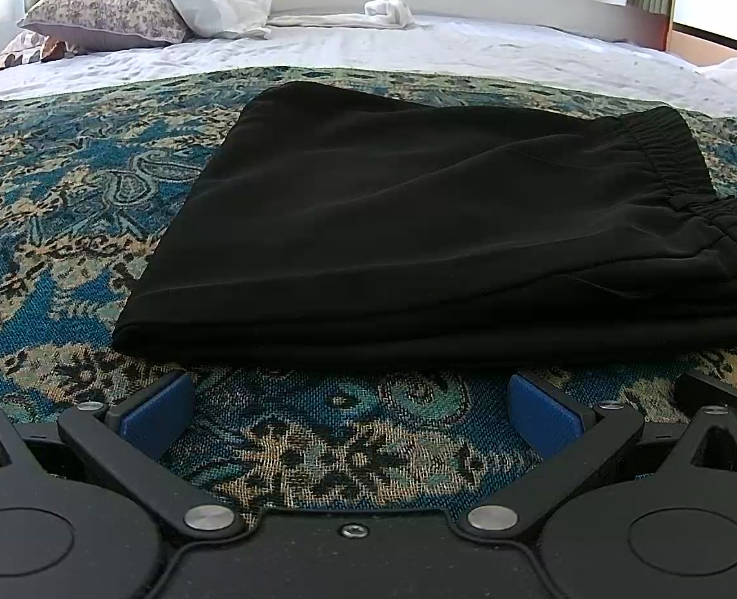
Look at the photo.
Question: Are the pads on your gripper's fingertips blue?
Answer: Yes, they're blue.

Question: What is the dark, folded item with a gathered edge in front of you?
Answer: A pair of pants

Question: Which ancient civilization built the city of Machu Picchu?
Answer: Machu Picchu was built by the Inca civilization.

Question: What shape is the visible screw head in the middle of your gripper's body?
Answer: The screw head is round.

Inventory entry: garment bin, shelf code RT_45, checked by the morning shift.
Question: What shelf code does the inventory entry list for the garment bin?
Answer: RT_45

Question: Estimate, in the real 3D scene, the distance from the spot at pixel (613, 31) to the spot at pixel (456, 269). (Unit: mm) Roughly is fine. Use a full sentence.
Answer: Measured in 3D, the distance from the spot at pixel (613, 31) to the spot at pixel (456, 269) is 1853 millimetres.

